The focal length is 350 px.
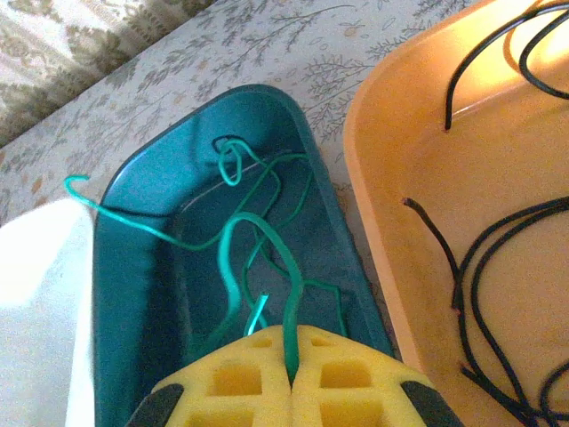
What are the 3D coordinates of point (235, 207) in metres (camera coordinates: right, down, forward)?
(-0.039, -0.004, 0.258)

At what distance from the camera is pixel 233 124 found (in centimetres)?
22.8

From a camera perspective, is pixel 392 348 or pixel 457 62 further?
pixel 457 62

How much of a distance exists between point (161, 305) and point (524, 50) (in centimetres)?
26.2

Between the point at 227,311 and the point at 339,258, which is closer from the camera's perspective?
the point at 339,258

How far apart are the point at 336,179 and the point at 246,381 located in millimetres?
175

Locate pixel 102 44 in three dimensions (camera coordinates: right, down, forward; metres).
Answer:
(-0.217, -0.199, 0.404)

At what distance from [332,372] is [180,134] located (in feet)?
0.641

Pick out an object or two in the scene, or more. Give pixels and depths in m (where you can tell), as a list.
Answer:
- white plastic tray [36, 294]: 0.331 m
- deep teal plastic tray [129, 302]: 0.227 m
- thin green wire [292, 311]
- rounded orange plastic tray [409, 133]: 0.197 m

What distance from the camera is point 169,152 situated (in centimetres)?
23.9

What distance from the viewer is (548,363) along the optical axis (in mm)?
152

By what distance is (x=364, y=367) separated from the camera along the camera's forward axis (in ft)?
0.231

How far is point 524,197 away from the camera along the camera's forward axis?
6.88 inches

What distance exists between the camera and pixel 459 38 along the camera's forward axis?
0.160 meters

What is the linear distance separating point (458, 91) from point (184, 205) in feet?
0.682

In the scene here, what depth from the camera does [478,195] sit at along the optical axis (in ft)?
0.607

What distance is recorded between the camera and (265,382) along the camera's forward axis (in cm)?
6.5

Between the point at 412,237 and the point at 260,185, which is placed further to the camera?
the point at 260,185
